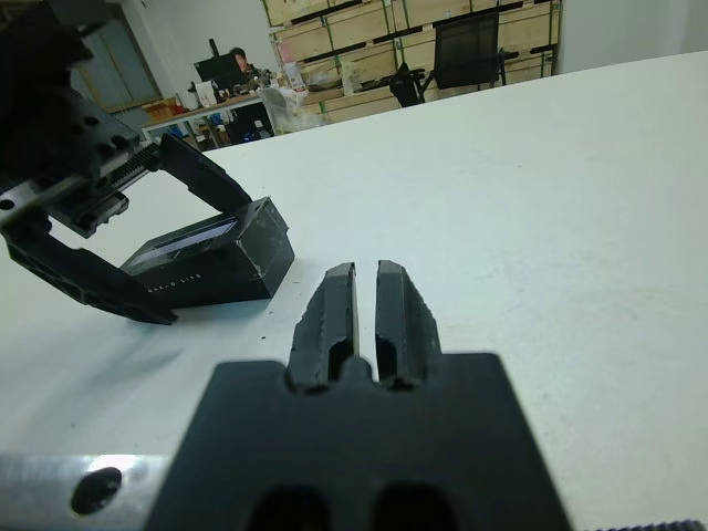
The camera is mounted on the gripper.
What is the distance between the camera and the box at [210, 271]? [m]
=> 0.204 m
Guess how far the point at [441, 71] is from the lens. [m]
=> 2.068 m
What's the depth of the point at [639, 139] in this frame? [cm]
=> 28.2 cm
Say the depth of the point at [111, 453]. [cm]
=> 14.4 cm
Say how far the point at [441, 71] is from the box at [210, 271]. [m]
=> 2.365 m
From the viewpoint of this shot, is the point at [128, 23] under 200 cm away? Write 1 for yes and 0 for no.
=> 0
